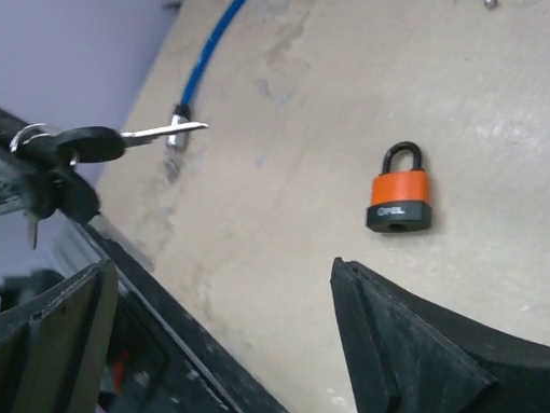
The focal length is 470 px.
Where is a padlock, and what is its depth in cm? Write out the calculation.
Pixel: (399, 212)
Opposite edges: (372, 187), (429, 187)
Span in pixels = 429 − 372 = 57 px
Actual span ≈ 4.2 cm
Depth = focal length × actual span / span in pixels = 470 × 4.2 / 57 = 34.6 cm
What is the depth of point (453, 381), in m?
0.07
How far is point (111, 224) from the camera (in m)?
0.68
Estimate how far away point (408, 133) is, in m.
0.38
